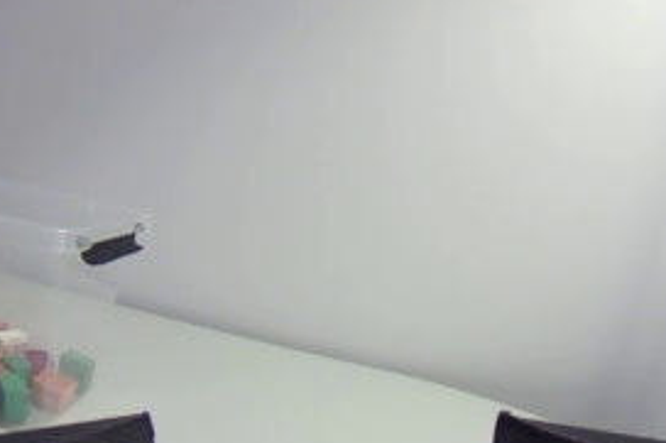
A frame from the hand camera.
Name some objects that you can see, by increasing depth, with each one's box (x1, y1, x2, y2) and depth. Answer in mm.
- colorful toy block: [32, 370, 78, 414], 419 mm
- colorful toy block: [59, 350, 95, 394], 464 mm

